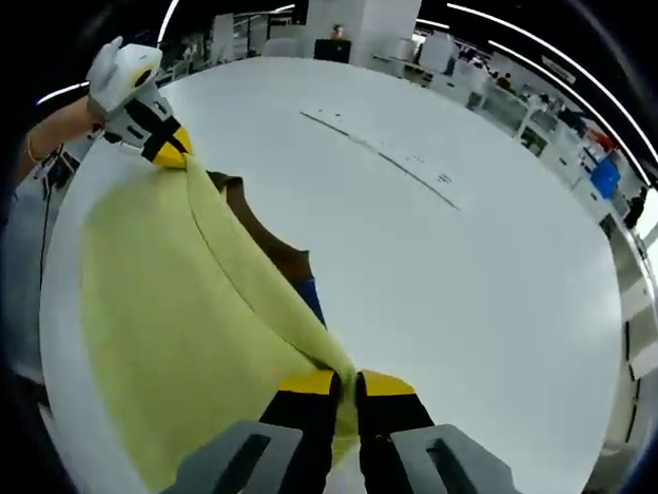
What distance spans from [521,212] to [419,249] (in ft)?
0.674

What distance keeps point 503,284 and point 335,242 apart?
0.504 ft

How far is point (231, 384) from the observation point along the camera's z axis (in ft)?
0.316

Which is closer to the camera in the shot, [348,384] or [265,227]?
[348,384]

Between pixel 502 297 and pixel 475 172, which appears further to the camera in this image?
pixel 475 172

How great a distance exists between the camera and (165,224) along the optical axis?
5.96 inches

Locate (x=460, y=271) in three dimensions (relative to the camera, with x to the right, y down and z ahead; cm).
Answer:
(10.6, 1.8, 15.8)

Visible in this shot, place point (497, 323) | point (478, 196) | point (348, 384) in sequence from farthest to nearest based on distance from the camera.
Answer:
point (478, 196), point (497, 323), point (348, 384)

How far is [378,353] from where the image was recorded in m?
0.120

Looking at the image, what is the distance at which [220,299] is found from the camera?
123 millimetres

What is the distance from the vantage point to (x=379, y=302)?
0.463 feet

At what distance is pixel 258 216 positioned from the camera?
17.9 centimetres

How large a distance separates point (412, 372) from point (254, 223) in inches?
6.04

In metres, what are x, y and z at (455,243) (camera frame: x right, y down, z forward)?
(0.111, -0.005, 0.176)

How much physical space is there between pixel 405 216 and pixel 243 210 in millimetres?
139

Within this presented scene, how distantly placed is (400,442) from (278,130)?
333 mm

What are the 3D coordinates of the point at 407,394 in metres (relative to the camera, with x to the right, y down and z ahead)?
(0.032, 0.061, 0.074)

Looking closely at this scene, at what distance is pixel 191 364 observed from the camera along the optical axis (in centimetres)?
9.9

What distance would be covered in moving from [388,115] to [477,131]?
245 mm

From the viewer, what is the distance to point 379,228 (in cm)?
17.9

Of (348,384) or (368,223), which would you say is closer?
(348,384)

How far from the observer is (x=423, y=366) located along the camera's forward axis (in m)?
0.114

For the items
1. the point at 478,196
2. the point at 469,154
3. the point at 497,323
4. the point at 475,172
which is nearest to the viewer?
the point at 497,323
